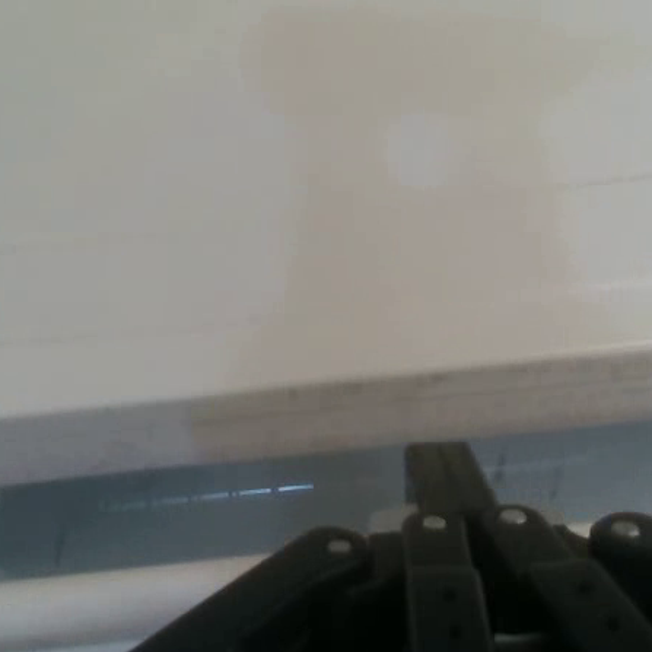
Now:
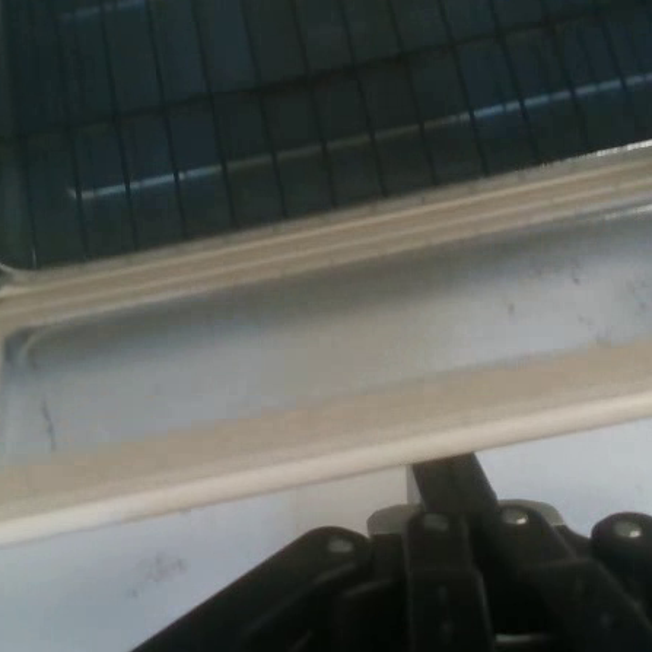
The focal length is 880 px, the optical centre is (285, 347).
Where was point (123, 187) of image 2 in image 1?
[145, 505]
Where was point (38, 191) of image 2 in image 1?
[74, 504]
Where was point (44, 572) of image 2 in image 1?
out of view
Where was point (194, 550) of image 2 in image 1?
out of view
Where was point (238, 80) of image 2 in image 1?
hidden
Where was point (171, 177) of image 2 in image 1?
[186, 500]
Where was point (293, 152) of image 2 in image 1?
[291, 491]
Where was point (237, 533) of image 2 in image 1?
out of view
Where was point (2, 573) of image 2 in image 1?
out of view
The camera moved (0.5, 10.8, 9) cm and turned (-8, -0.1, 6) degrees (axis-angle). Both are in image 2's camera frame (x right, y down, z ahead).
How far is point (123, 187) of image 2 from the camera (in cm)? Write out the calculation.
Match in image 1: (145, 505)
Lens distortion: small
With the camera's turn undone = (145, 505) rotated by (8, 0.1, -6) degrees = (159, 394)
Parallax in y = 394 - 187 = 207 px
Pixels from centre = 394 - 347 = 47 px
Depth = (focal length * move down - pixels from centre * move ahead) / parallax = (880 * 10.8 - 47 * 9) / 207 = (9504 - 423) / 207 = 9081 / 207 = 43.9 cm
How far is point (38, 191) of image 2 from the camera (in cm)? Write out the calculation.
Match in image 1: (74, 504)
Lens distortion: small
With the camera's turn undone = (74, 504) rotated by (8, 0.1, -6) degrees = (90, 400)
Parallax in y = 400 - 191 = 209 px
Pixels from centre = 400 - 347 = 53 px
Depth = (focal length * move down - pixels from centre * move ahead) / parallax = (880 * 10.8 - 53 * 9) / 209 = (9504 - 477) / 209 = 9027 / 209 = 43.2 cm
